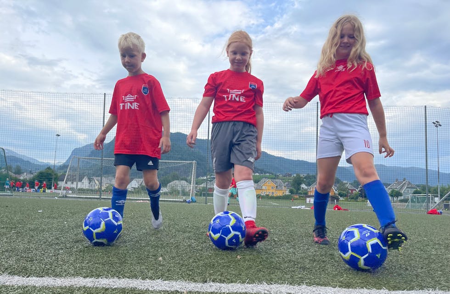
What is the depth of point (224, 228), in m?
2.301
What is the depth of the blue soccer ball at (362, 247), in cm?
186.3
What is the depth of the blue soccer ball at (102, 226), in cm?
242.0
